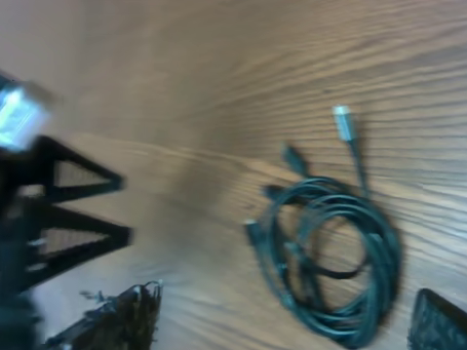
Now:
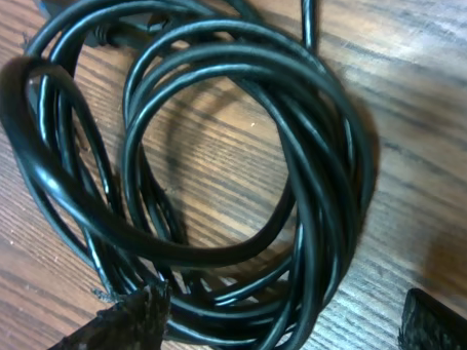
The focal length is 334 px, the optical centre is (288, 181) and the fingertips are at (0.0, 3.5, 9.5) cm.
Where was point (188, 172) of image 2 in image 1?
[322, 257]
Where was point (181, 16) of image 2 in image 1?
[320, 192]
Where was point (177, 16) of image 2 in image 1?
[318, 192]
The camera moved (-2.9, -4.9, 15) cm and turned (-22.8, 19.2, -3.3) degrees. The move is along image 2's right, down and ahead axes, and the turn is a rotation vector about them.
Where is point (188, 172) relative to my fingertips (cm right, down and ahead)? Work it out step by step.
In image 1: (322, 257)
Lens distortion: small
Without the rotation = (322, 257) rotated by (22.8, -19.2, 3.3) degrees = (207, 120)
Disparity in y = 120 - 172 = -52 px
Pixels from centre = 120 - 181 = -61 px
Depth = (focal length · move down - pixels from centre · move ahead) / disparity = (334 · (-4.9) - (-61) · 15) / (-52) = (-1636.6 - (-915)) / (-52) = -721.6 / (-52) = 13.9 cm
Right of the camera = (x - centre x) · depth / focal length = (188 - 288) · 13.9 / 334 = -4.2 cm
Down from the camera = (y - centre y) · depth / focal length = (172 - 181) · 13.9 / 334 = -0.4 cm
From the fingertips = (right, down, depth) - fingertips = (-4.2, -0.4, 13.9) - (0.0, 3.5, 9.5) = (-4.2, -3.9, 4.4) cm
Would the fingertips close on that exact spot? no
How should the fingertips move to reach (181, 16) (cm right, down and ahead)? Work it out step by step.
In image 1: (320, 192)
Lens distortion: small
Without the rotation = (320, 192) rotated by (22.8, -19.2, 3.3) degrees = (207, 49)
Disparity in y = 49 - 16 = 33 px
Pixels from centre = 49 - 181 = -132 px
Depth = (focal length · move down - pixels from centre · move ahead) / disparity = (334 · (-4.9) - (-132) · 15) / 33 = (-1636.6 - (-1980)) / 33 = 343.4 / 33 = 10.4 cm
Right of the camera = (x - centre x) · depth / focal length = (181 - 288) · 10.4 / 334 = -3.3 cm
Down from the camera = (y - centre y) · depth / focal length = (16 - 181) · 10.4 / 334 = -5.1 cm
From the fingertips = (right, down, depth) - fingertips = (-3.3, -5.1, 10.4) - (0.0, 3.5, 9.5) = (-3.3, -8.6, 0.9) cm
Would the fingertips close on that exact spot? no
